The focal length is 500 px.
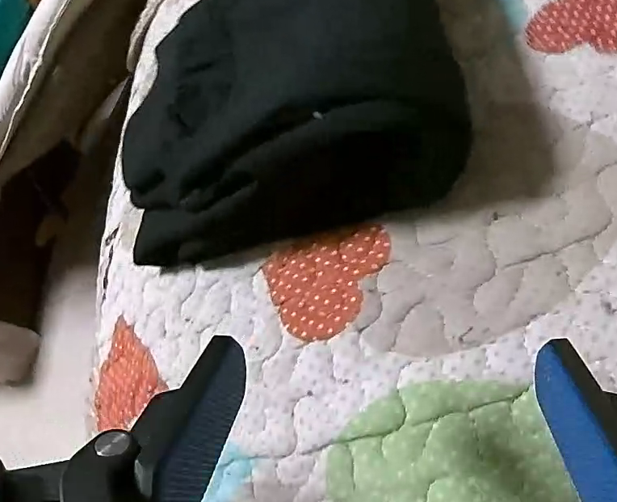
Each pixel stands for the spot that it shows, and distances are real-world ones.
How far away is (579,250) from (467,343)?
2.06 inches

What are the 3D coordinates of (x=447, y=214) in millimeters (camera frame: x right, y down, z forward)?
(56, -15, 196)

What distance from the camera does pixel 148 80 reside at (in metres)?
0.43

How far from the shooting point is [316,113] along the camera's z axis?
0.547 ft

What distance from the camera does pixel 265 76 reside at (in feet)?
0.65

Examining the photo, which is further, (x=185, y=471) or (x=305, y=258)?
(x=305, y=258)

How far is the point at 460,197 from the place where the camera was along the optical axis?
0.20 metres

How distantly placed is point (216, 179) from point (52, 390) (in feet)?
3.40

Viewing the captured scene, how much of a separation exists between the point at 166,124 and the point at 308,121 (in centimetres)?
10.7

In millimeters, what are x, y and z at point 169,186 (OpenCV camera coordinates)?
(-69, -31, 237)

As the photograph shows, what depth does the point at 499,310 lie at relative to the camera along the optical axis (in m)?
0.17

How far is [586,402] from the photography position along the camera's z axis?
0.08 metres

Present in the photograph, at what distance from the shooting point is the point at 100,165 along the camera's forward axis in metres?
1.27

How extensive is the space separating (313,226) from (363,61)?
84 millimetres

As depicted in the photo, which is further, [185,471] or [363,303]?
[363,303]

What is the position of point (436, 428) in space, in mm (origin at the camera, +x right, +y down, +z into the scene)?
(42, 62, 160)

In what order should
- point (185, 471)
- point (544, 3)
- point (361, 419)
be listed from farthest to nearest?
1. point (544, 3)
2. point (361, 419)
3. point (185, 471)

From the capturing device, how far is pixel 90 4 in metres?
0.52

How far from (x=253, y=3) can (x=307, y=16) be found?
6.2cm

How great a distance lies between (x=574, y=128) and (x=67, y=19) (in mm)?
578

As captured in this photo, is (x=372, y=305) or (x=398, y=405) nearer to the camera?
(x=398, y=405)

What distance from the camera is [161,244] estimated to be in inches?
10.09

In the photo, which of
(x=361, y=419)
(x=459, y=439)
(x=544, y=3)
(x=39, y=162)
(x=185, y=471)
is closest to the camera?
(x=185, y=471)
